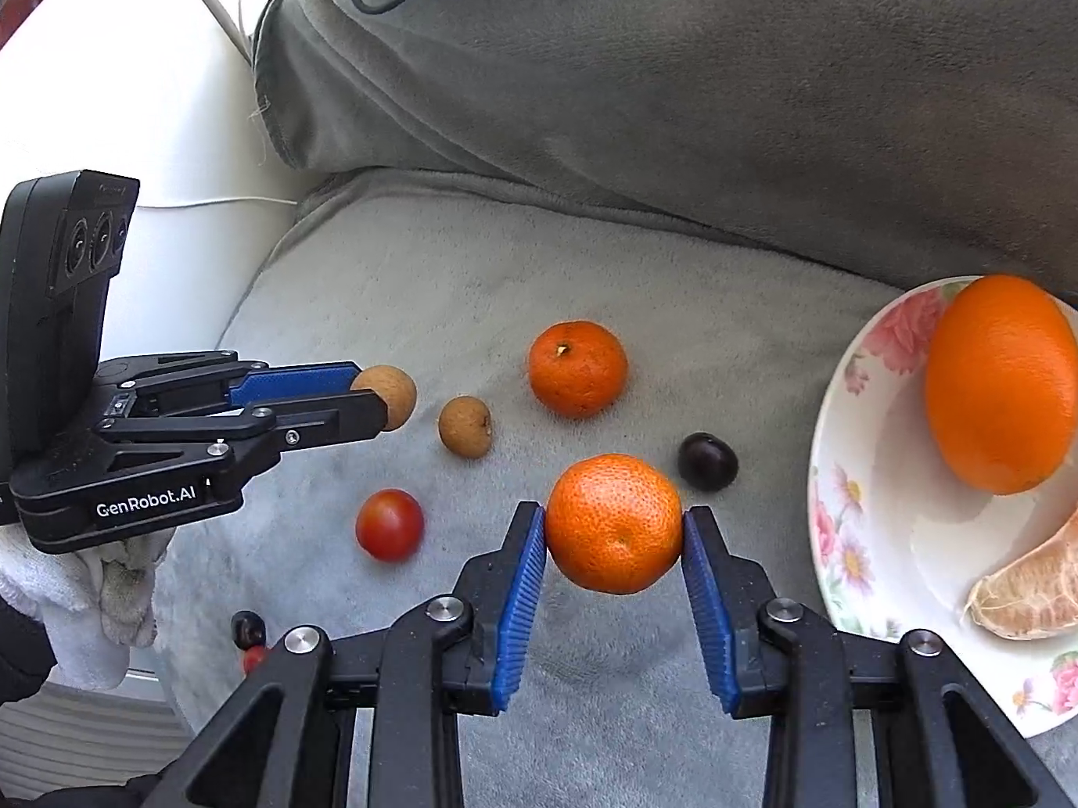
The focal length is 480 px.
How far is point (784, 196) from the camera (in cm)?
18.8
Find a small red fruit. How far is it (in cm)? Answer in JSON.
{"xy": [390, 518], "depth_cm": 19.0}
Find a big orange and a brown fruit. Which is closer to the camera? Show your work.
Big orange: pixel (612, 515), depth ≈ 11.1 cm
Brown fruit: pixel (464, 422), depth ≈ 20.2 cm
Comparison: 11.1 < 20.2
Closer: big orange
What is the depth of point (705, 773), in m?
0.13
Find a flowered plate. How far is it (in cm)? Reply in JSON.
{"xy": [903, 539], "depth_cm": 14.7}
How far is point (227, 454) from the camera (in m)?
0.10
